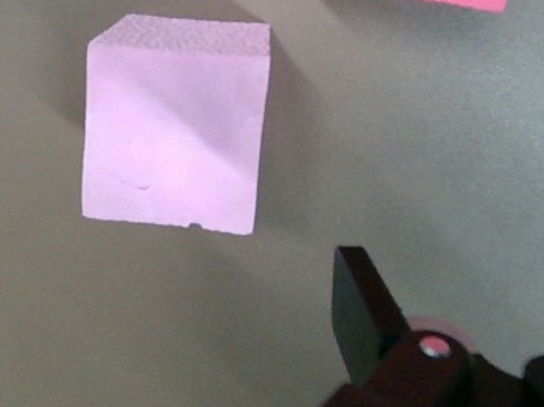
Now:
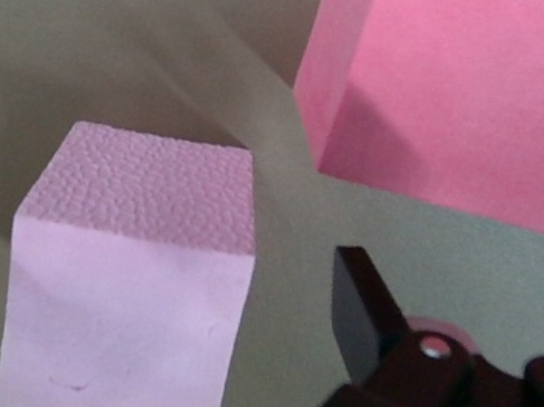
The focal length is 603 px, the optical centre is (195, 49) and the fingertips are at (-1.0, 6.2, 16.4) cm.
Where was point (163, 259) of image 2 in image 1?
[201, 67]
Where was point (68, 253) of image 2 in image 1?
[130, 70]
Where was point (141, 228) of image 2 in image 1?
[183, 49]
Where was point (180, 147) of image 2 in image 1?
[211, 23]
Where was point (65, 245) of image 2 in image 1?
[127, 64]
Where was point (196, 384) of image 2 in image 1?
[235, 173]
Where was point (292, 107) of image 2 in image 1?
out of view
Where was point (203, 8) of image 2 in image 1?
out of view
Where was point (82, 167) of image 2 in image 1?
[135, 29]
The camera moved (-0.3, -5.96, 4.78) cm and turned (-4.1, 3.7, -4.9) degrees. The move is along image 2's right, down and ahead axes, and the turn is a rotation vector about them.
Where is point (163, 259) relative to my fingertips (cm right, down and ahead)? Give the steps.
Same point in image 1: (201, 67)
Lens distortion: small
Corrected for the turn = (201, 67) rotated by (4.1, -3.7, 4.9) degrees = (162, 23)
Shift in y = 23 - 259 = -236 px
Pixels from centre = 23 - 49 = -26 px
Depth = (focal length * move down - pixels from centre * move ahead) / shift = (603 * (-5.96) - (-26) * 4.78) / (-236) = (-3593.88 - (-124.28)) / (-236) = -3469.6 / (-236) = 14.7 cm
Right of the camera = (x - centre x) * depth / focal length = (163 - 195) * 14.7 / 603 = -0.8 cm
Down from the camera = (y - centre y) * depth / focal length = (259 - 49) * 14.7 / 603 = 5.1 cm
From the fingertips = (right, down, depth) - fingertips = (-0.8, 5.1, 14.7) - (-1.0, 6.2, 16.4) = (0.2, -1.1, -1.7) cm
If I closed now, would that point be between the fingertips? maybe
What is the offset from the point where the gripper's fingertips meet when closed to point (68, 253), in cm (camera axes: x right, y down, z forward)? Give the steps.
Same point in image 1: (130, 70)
Lens distortion: small
Corrected for the turn = (130, 70) rotated by (4.1, -3.7, 4.9) degrees = (91, 20)
Shift in y = 20 - 253 = -233 px
Pixels from centre = 20 - 49 = -29 px
Depth = (focal length * move down - pixels from centre * move ahead) / shift = (603 * (-5.96) - (-29) * 4.78) / (-233) = (-3593.88 - (-138.62)) / (-233) = -3455.26 / (-233) = 14.8 cm
Right of the camera = (x - centre x) * depth / focal length = (68 - 195) * 14.8 / 603 = -3.1 cm
Down from the camera = (y - centre y) * depth / focal length = (253 - 49) * 14.8 / 603 = 5.0 cm
From the fingertips = (right, down, depth) - fingertips = (-3.1, 5.0, 14.8) - (-1.0, 6.2, 16.4) = (-2.1, -1.2, -1.6) cm
If I closed now, would that point be between the fingertips? maybe
